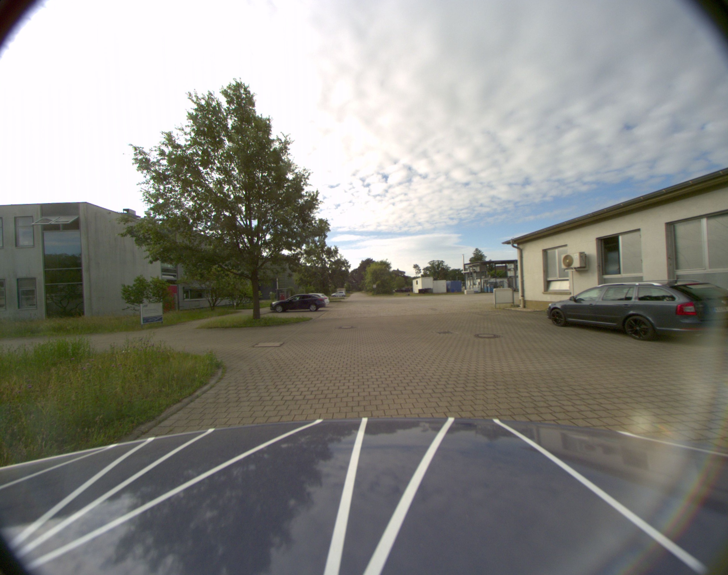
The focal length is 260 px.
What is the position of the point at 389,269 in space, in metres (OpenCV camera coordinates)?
(7.27, -6.45, 78.66)

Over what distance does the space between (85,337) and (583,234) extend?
22381 mm

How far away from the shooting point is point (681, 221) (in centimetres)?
772

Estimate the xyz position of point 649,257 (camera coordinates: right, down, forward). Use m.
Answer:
(9.57, -1.10, 8.62)

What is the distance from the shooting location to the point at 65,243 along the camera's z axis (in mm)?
17836

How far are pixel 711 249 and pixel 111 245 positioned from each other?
30.0m

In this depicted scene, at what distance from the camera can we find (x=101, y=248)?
1750cm

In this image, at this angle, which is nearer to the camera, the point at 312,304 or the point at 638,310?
the point at 638,310

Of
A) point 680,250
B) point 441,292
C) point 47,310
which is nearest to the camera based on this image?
point 680,250

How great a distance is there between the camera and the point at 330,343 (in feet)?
28.1

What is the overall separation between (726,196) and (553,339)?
5567 millimetres

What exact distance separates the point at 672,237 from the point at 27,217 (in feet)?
108

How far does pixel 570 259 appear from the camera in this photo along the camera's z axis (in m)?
11.2

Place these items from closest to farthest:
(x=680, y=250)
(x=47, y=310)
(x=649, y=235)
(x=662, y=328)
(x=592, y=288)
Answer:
(x=662, y=328) < (x=680, y=250) < (x=649, y=235) < (x=592, y=288) < (x=47, y=310)

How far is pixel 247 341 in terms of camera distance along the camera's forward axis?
31.0ft

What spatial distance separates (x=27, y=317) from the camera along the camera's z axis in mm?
16547

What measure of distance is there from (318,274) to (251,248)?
26630 mm

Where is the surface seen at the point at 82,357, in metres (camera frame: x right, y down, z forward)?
(-6.10, 1.45, 5.51)

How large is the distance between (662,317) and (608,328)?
1424mm

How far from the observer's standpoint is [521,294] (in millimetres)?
15483

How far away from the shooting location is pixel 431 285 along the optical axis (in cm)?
5467

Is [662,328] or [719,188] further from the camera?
[719,188]

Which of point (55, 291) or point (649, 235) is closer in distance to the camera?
point (649, 235)
